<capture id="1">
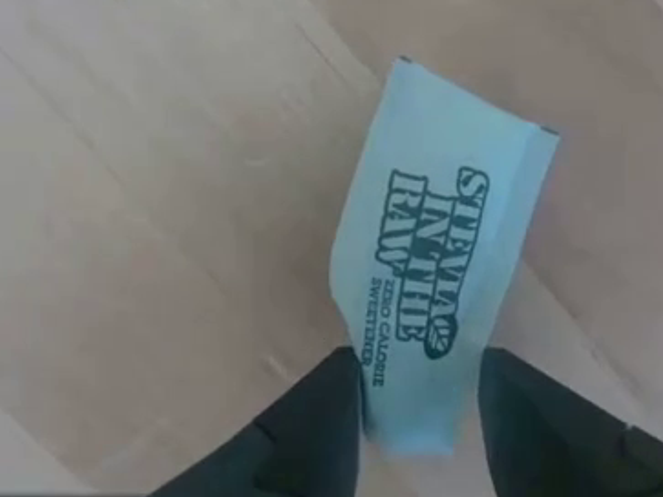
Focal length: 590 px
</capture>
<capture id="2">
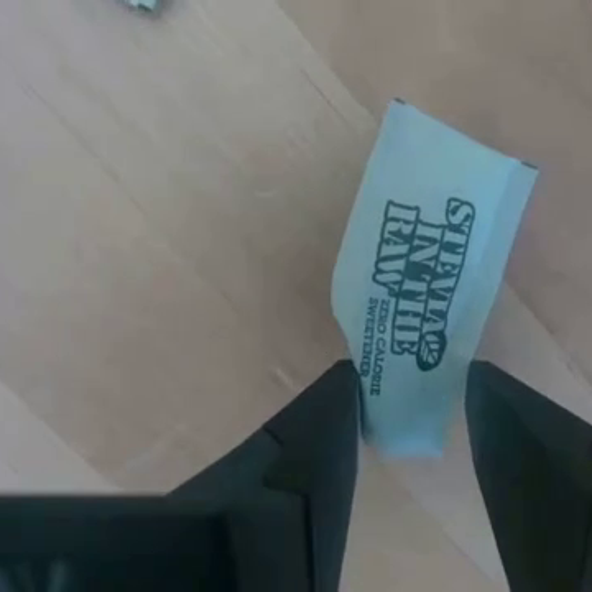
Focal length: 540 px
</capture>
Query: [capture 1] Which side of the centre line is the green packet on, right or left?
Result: Right
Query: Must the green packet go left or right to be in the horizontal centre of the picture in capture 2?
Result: Left
